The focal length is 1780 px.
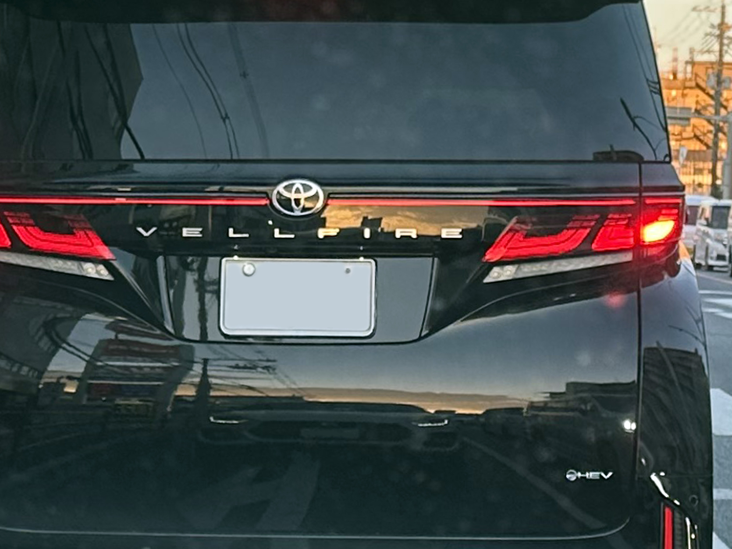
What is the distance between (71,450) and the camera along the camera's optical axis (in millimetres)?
3527

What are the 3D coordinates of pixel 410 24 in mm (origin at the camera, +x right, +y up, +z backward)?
(91, 510, -3658)

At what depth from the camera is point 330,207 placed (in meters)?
3.55

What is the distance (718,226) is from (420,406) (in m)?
45.7

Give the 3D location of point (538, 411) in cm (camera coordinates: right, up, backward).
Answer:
(34, -27, -351)

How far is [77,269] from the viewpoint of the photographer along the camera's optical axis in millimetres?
3582

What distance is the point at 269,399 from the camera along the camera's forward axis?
348cm

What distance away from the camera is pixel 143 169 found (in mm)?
3571

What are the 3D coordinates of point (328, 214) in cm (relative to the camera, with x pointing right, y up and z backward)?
(-7, 12, -355)

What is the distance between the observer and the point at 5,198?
11.9 feet

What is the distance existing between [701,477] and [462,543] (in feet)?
1.78

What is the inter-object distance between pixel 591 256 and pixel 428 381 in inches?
17.2

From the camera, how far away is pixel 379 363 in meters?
3.50

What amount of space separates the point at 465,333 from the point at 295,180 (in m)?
0.46

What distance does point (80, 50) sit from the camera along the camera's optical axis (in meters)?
3.67

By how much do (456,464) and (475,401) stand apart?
0.13m

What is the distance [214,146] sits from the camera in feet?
11.7

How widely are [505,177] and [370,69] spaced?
349 mm
